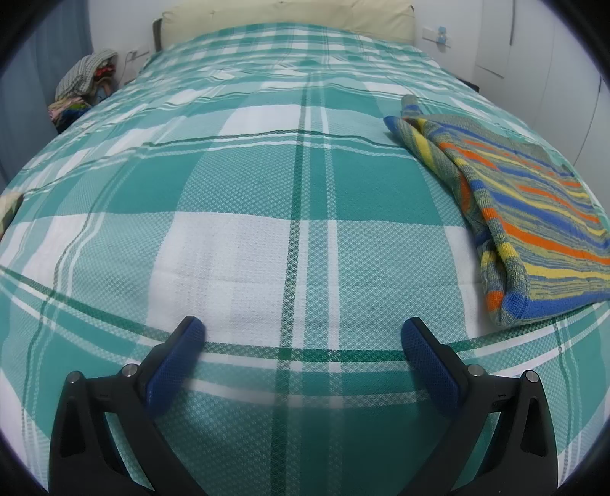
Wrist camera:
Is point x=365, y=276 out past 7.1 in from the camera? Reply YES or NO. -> NO
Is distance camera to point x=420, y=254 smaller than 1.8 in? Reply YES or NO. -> NO
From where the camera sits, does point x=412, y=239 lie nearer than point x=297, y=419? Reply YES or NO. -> NO
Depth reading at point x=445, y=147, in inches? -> 5.7 in
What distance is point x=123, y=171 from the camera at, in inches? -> 6.5 in
